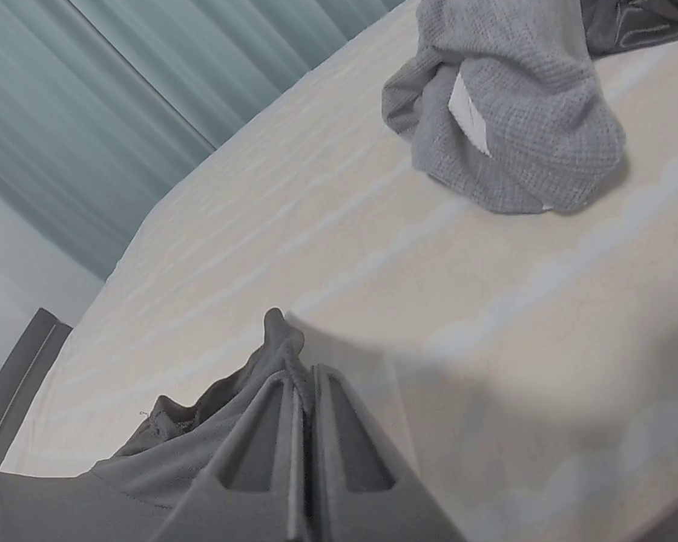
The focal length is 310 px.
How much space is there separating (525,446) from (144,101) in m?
1.666

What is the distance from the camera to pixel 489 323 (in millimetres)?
142

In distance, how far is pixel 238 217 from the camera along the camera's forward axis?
42.9cm

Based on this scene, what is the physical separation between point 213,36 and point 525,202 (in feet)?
4.518

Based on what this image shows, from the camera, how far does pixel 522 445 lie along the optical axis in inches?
4.20

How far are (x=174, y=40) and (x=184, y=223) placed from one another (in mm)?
994

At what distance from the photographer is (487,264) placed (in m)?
0.159

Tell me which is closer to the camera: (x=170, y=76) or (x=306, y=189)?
(x=306, y=189)

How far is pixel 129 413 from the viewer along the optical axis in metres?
0.286

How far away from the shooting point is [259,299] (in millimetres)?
270

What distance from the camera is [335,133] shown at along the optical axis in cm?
39.0

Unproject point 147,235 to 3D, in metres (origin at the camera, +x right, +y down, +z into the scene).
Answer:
(-0.606, -0.095, 0.881)

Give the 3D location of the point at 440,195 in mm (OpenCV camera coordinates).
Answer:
(70, -50, 207)

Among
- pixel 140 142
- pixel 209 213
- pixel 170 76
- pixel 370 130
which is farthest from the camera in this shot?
pixel 140 142

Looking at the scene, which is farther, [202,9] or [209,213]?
[202,9]

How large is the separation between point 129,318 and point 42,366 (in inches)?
74.90

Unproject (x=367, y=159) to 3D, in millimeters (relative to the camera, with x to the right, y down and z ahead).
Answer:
(30, -108, 295)

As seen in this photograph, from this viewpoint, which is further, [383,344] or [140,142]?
[140,142]

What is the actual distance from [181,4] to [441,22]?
4.357 feet

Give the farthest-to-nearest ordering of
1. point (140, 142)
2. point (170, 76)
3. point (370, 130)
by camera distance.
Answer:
point (140, 142)
point (170, 76)
point (370, 130)

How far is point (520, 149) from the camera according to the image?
5.12 inches

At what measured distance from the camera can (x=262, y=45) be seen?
103.5cm

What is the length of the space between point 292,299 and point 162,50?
4.617 ft
